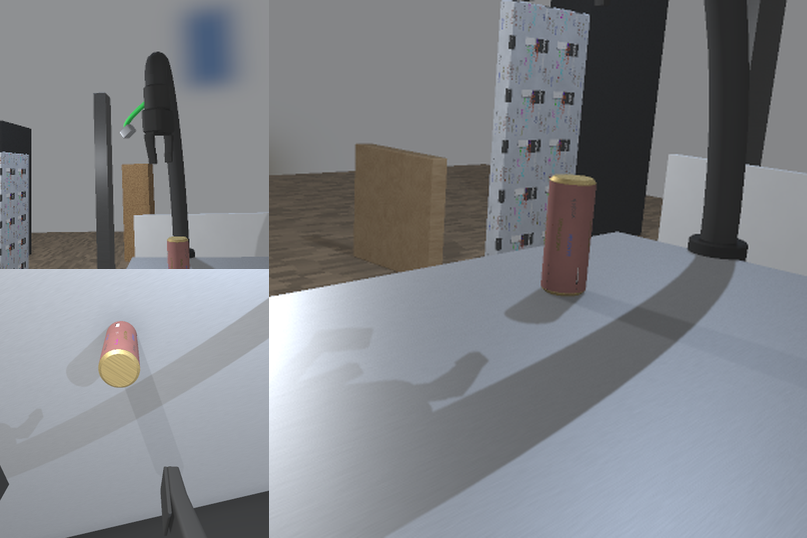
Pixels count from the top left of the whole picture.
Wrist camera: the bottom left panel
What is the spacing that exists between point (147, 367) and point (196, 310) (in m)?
0.125

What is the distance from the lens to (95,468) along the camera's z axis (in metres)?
0.593

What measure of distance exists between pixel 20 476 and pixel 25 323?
40.4cm

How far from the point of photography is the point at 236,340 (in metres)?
0.413

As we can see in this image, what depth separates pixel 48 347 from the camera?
1.358ft

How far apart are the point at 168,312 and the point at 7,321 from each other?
263 mm

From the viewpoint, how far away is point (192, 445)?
0.553m

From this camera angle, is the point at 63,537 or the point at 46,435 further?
the point at 63,537

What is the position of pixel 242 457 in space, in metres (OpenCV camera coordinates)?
(0.275, 0.136, 0.580)

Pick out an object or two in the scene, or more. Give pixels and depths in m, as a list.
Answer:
- can (119, 355): 0.283 m

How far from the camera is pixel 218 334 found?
1.335 feet

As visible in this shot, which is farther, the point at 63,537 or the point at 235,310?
the point at 63,537

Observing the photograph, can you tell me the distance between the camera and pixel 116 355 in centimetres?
28.3

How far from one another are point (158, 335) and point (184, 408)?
0.549 feet

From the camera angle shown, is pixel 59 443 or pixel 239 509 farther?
pixel 239 509

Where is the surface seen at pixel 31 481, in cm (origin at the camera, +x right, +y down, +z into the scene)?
(-27.7, 21.2, 61.7)

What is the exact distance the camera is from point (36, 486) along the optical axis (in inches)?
24.77

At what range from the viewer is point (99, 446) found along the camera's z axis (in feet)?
1.801
